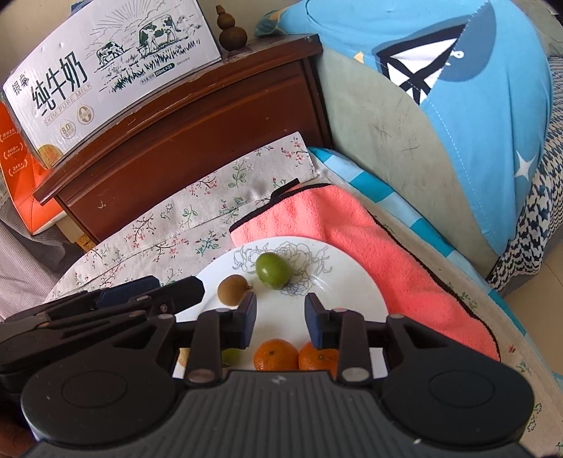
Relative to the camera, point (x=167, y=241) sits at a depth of 36.0 centimetres.
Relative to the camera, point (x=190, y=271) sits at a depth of 29.9 centimetres.
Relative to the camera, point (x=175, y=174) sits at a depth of 36.9 centimetres.
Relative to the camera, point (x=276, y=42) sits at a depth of 31.2 centimetres.
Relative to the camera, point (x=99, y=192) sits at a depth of 33.9 centimetres.
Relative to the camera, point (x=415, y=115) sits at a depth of 19.3 centimetres.
